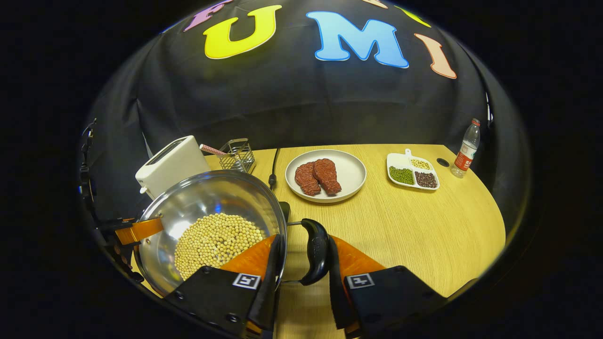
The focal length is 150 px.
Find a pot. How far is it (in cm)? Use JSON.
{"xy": [224, 191], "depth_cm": 22.9}
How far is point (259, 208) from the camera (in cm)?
20.3
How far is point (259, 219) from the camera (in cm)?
20.3
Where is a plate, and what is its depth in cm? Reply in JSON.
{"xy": [350, 168], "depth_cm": 40.0}
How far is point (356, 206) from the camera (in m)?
0.31
